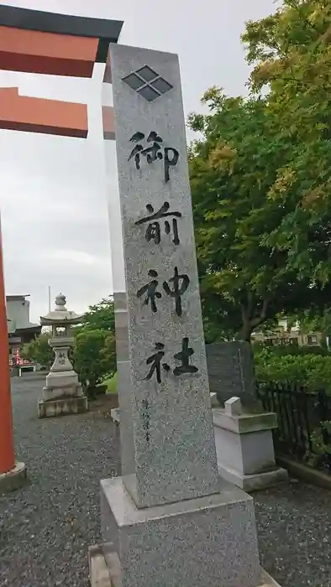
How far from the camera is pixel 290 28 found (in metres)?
4.01

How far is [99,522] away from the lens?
3791mm

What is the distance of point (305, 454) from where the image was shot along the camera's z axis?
15.5ft

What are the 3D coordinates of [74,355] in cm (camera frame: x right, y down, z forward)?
(-288, 198, 1295)

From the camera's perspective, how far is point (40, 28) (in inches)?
198

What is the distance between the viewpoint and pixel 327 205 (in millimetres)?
3762

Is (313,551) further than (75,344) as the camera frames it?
No

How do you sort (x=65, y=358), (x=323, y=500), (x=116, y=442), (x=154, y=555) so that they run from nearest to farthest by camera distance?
(x=154, y=555) → (x=323, y=500) → (x=116, y=442) → (x=65, y=358)

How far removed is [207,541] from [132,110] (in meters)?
2.51

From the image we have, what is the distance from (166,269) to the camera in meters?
2.45

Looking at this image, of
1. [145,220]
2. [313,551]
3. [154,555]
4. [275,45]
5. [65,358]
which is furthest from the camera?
[65,358]

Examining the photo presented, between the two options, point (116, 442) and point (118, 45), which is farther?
point (116, 442)

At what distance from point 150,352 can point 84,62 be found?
177 inches

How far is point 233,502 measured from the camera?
2168 millimetres

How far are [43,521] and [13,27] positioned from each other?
220 inches

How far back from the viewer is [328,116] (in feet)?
12.4

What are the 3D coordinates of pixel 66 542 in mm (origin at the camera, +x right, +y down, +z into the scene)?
(-831, 2104, 3449)

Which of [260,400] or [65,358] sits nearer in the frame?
[260,400]

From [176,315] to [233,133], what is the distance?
14.8 ft

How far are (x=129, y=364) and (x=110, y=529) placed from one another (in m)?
0.96

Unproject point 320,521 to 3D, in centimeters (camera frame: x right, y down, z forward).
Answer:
(132, 195, 350)

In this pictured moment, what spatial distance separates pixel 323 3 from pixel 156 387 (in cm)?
359

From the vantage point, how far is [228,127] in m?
6.62
